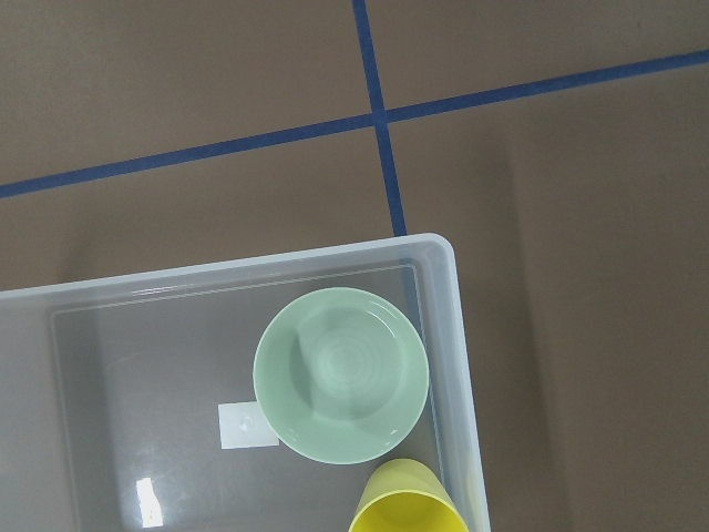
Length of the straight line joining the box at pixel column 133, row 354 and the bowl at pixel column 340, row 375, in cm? 16.2
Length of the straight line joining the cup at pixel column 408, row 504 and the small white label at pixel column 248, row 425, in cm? 13.3
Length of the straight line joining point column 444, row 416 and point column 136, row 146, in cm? 31.5
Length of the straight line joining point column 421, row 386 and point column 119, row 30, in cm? 35.9
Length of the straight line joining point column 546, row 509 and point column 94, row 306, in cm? 38.0
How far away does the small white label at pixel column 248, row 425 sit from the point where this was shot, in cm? 39.7
